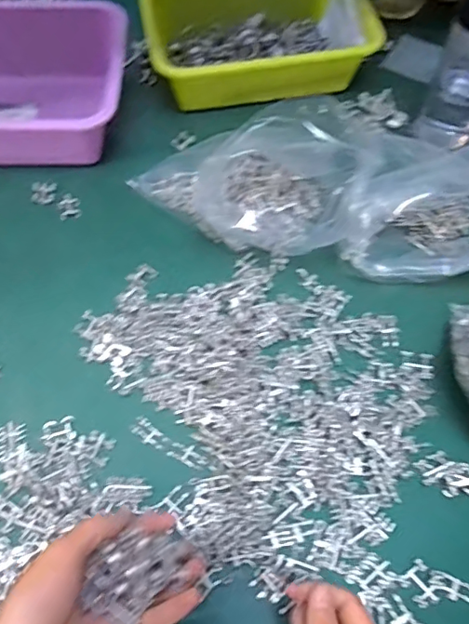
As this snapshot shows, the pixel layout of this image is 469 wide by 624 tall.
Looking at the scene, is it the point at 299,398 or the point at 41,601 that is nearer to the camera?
the point at 41,601

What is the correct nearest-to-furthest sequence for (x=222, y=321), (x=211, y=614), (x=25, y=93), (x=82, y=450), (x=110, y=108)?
(x=211, y=614)
(x=82, y=450)
(x=222, y=321)
(x=110, y=108)
(x=25, y=93)

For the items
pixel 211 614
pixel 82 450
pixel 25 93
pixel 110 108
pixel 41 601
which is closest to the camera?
pixel 41 601

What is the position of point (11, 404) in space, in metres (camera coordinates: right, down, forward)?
(-0.200, 0.083, 0.460)

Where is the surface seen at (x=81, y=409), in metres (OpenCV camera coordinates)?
(-0.137, 0.088, 0.459)

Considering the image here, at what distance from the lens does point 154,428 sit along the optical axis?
450 millimetres

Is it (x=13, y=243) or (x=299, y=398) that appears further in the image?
(x=13, y=243)

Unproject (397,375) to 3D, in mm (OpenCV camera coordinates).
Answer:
(145, 59, 483)

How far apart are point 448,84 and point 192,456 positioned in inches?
18.91

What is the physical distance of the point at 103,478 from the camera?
0.42 m

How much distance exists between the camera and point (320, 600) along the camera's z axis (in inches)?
12.35

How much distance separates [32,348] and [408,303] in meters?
0.36

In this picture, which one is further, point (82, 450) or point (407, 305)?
point (407, 305)

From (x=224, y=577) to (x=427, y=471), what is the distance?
18.4 cm

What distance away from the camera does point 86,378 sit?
1.567ft

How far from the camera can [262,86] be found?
0.66 meters

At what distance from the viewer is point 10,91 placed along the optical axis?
69.7 cm

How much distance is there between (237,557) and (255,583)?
0.073ft

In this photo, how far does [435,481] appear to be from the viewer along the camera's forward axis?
42.7cm

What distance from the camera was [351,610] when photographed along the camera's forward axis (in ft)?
1.04

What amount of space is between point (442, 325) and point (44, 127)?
0.45m

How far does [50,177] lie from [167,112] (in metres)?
0.17

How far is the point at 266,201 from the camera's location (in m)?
0.55
